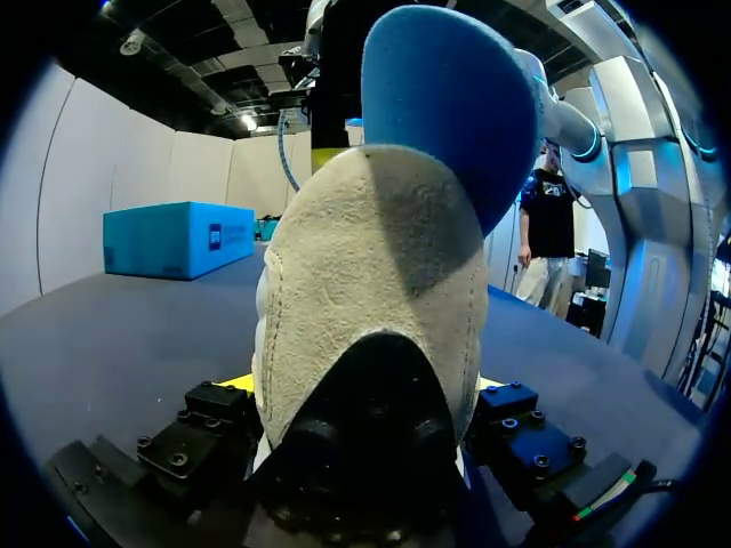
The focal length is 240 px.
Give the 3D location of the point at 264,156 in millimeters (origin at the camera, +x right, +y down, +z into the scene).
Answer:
(-1114, -1380, 2308)

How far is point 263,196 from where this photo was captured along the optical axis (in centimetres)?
239.5

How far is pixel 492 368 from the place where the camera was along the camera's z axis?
18.0 centimetres

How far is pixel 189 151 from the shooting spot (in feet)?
5.83

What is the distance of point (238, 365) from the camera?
0.514ft

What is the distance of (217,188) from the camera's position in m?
2.26

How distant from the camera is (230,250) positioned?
1.721 ft

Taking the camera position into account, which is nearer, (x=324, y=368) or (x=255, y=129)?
(x=324, y=368)

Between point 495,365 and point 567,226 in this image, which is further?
point 567,226

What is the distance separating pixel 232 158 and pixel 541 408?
3193mm

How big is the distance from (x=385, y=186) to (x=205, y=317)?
25.9cm

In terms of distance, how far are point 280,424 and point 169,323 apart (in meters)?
0.23

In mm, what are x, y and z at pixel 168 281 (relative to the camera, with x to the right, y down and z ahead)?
(-351, 4, 331)

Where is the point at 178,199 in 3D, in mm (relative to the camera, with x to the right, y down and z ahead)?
(-1871, -814, 1821)

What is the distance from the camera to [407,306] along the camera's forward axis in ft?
0.19

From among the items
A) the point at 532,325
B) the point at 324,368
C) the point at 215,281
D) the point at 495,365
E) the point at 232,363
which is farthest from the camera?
the point at 215,281

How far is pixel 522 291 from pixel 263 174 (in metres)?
2.67

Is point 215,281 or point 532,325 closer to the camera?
point 532,325

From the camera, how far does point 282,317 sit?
5.7cm

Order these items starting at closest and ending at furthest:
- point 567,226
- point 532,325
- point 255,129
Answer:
point 532,325, point 567,226, point 255,129

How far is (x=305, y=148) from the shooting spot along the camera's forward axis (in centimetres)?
222.1

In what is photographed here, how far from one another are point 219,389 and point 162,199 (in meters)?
2.60

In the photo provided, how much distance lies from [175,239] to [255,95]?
483.7 centimetres
